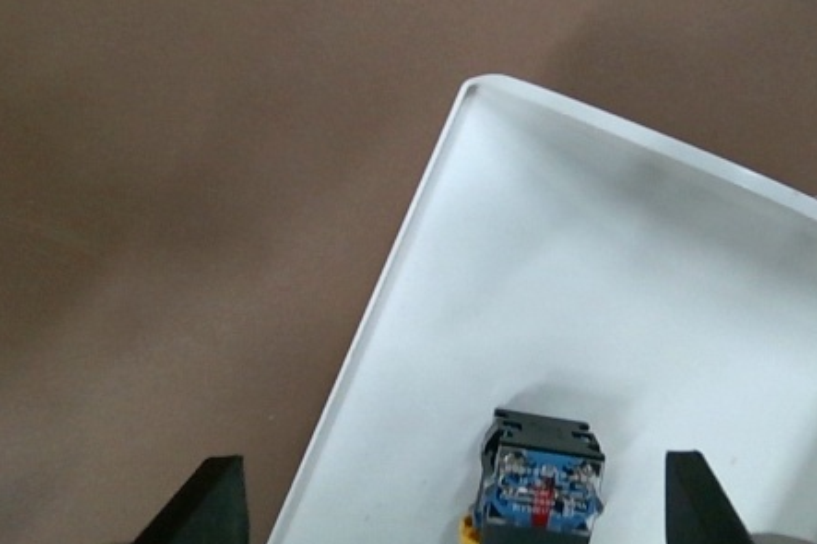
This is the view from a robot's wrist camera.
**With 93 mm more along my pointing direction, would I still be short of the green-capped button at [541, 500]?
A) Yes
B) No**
B)

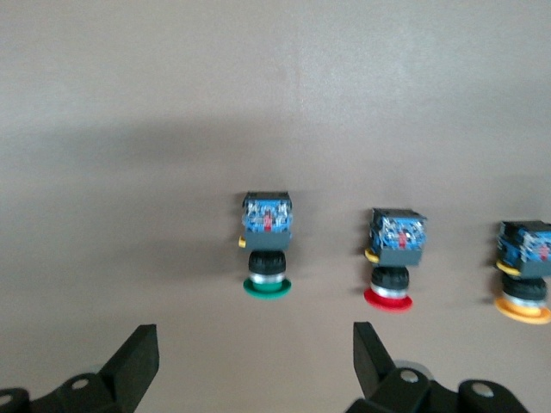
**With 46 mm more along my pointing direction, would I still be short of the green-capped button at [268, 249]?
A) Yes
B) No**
A)

